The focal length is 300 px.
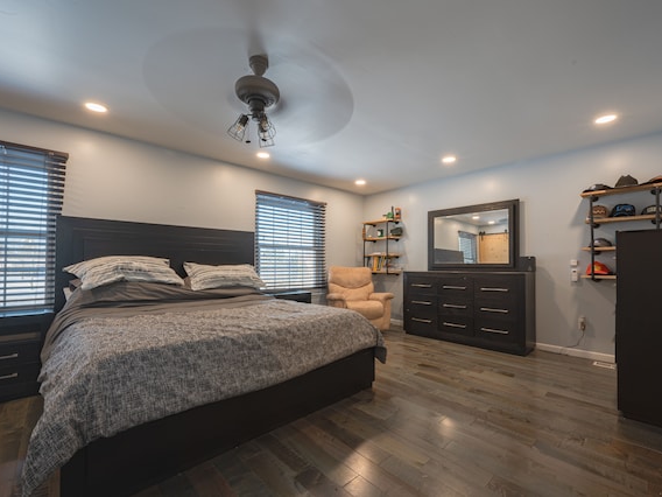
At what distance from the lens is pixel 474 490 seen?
1425 millimetres

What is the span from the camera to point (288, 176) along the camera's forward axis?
4.68m

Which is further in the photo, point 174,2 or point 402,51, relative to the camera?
point 402,51

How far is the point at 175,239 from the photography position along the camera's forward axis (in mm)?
3485

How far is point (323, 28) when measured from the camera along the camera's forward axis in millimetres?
1733

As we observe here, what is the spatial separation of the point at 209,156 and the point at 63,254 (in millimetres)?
1850

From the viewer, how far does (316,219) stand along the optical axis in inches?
201

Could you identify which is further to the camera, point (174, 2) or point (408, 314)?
point (408, 314)

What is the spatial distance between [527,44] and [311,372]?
2.55 m

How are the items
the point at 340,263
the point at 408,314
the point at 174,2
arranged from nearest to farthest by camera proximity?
the point at 174,2, the point at 408,314, the point at 340,263

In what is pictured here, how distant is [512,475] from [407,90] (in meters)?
2.55

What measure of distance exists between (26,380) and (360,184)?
4.53 metres

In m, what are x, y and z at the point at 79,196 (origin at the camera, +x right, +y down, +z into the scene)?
(-2.49, -0.52, 3.02)

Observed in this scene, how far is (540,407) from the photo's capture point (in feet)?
7.30

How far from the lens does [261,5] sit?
1.58 m

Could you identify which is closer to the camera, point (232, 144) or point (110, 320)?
point (110, 320)

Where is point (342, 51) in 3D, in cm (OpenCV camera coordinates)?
(7, -126, 193)

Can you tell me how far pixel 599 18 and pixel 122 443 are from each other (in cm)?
326

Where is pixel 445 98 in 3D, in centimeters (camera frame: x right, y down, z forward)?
(95, -123, 246)

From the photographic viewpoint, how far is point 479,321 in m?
3.79

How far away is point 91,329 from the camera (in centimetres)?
178

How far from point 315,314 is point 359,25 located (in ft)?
6.27

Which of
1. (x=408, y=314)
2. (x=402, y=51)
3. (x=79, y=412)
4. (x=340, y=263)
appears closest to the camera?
(x=79, y=412)
